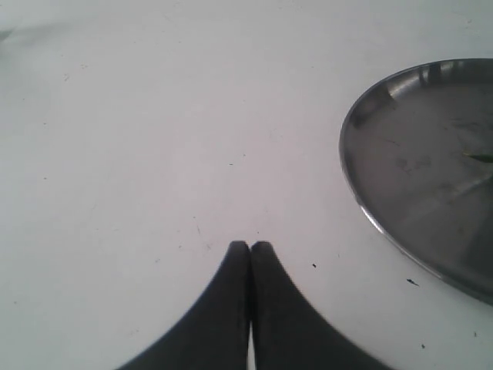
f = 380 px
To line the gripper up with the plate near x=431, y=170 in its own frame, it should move 13.9 centimeters right and 3.1 centimeters down.
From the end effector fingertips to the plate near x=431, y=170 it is 22.0 centimeters.
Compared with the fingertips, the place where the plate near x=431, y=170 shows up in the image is higher.
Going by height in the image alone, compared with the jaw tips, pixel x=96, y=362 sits lower.
